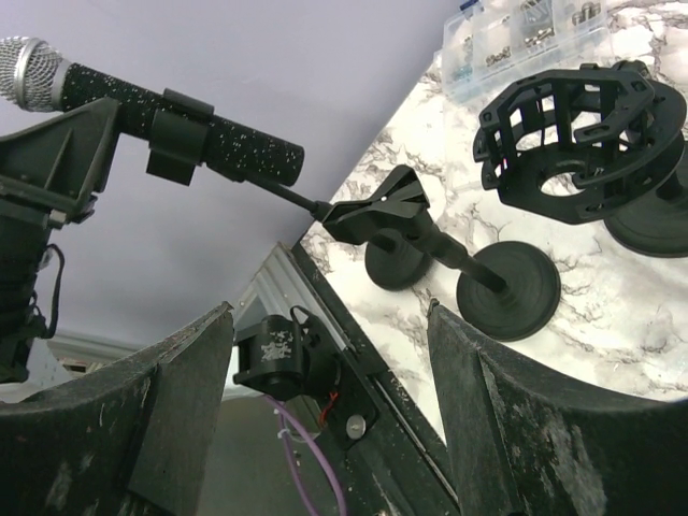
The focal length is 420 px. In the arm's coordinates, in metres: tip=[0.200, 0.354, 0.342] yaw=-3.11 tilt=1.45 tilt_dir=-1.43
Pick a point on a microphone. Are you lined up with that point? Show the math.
Microphone: pixel (39, 80)
Where the gripper would land, going straight down: (589, 425)
Error right in the picture ~ -0.183 m
Error up in the picture ~ 0.196 m
Picture right, in the arm's axes = (cos(yaw), sin(yaw)) = (cos(-3.11), sin(-3.11)) = (-1.000, -0.032)
Picture up, in the arm's axes = (-sin(yaw), cos(yaw)) = (0.032, -1.000)
Move = error right * picture right + error up * picture up = -0.183 * (-1.000, -0.032) + 0.196 * (0.032, -1.000) = (0.189, -0.190) m
Goal = tip + move = (0.200, 0.354) + (0.189, -0.190) = (0.389, 0.164) m
Length of the move = sqrt(0.189**2 + (-0.190)**2) = 0.268 m
Lined up (within 0.02 m)? 0.268 >= 0.02, so no
